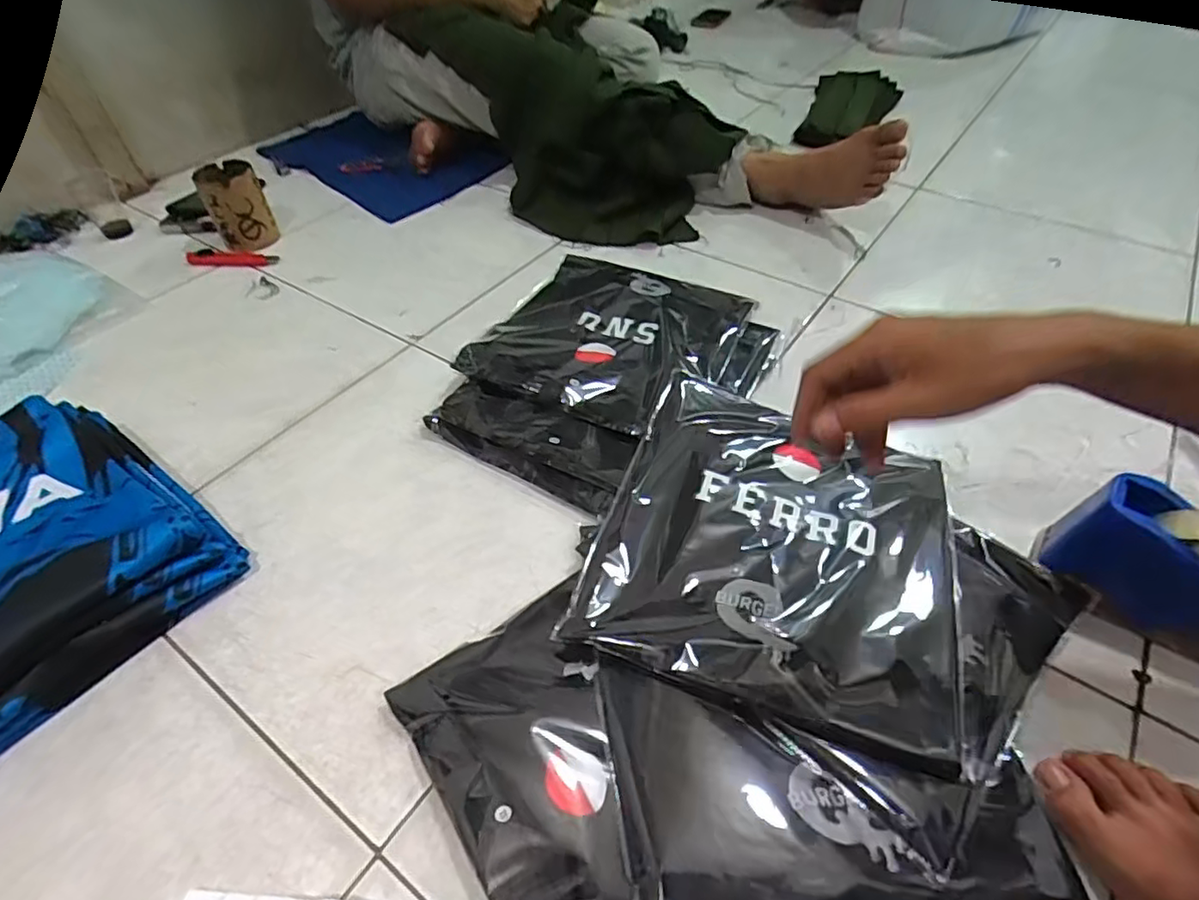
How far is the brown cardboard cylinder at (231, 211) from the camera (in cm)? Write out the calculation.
Edge pixels: (220, 162), (253, 251)
Actual span ≈ 14.8 cm
Span in the image = sqrt((253 - 220)^2 + (251 - 162)^2) = 95 px
Focal length ≈ 620 px
Distance = focal length * actual span / span in the image = 620 * 14.8 / 95 = 96.6 cm
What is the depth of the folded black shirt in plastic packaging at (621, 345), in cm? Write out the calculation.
Edge pixels: (453, 367), (754, 303)
Actual span ≈ 37.7 cm
Span in the image = sqrt((754 - 453)^2 + (367 - 303)^2) = 308 px
Distance = focal length * actual span / span in the image = 620 * 37.7 / 308 = 75.9 cm
